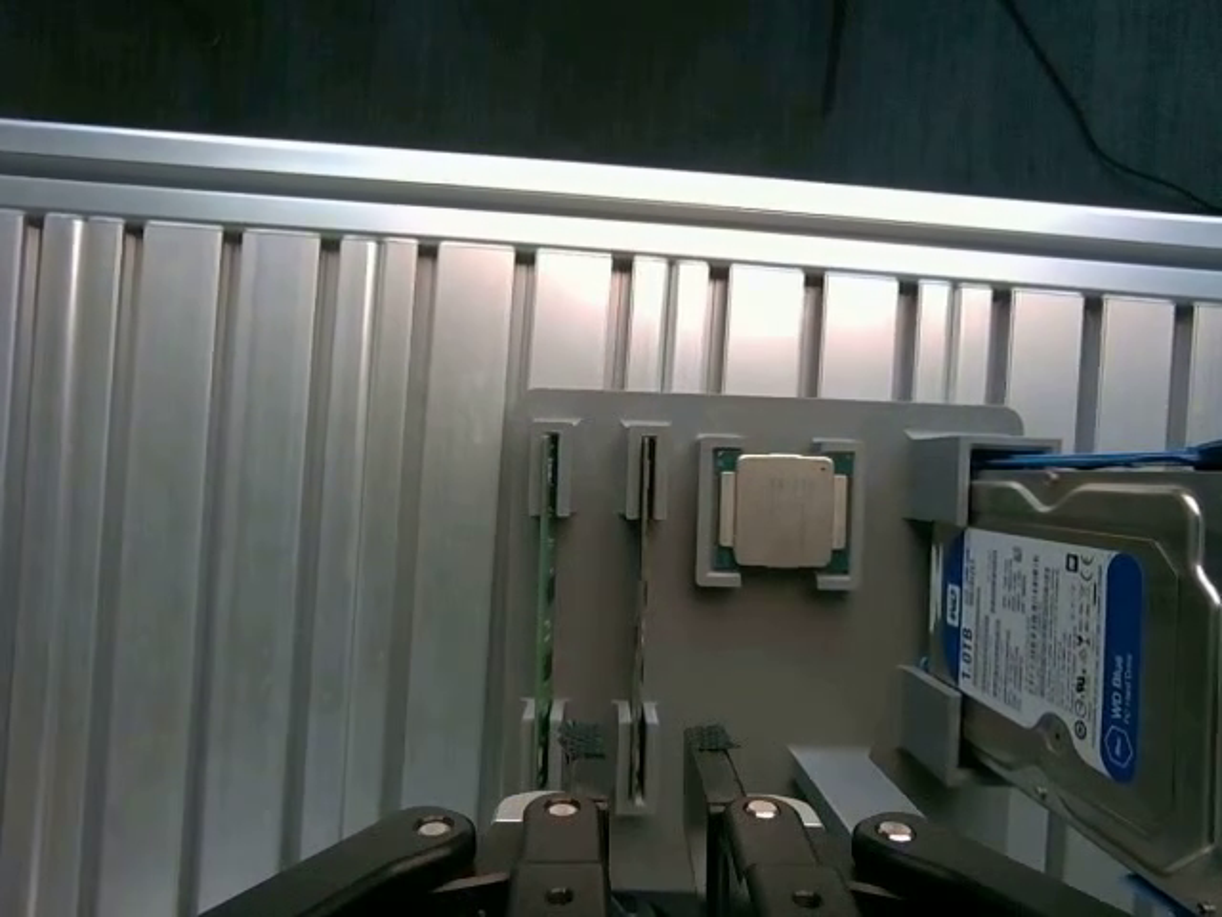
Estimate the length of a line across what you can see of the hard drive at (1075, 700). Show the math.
Physical span ≈ 9.9 cm
Edges: (1075, 472), (1075, 826)
Apparent span = 826 - 472 = 354 px
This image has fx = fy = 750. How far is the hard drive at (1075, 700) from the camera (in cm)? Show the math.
Depth = focal length * physical span / apparent span = 750 * 9.9 / 354 = 21.0 cm
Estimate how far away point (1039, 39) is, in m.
1.204
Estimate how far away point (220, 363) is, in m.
0.306
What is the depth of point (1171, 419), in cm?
31.9
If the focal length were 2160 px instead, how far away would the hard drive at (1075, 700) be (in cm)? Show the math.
Depth = focal length * physical span / apparent span = 2160 * 9.9 / 354 = 60.4 cm
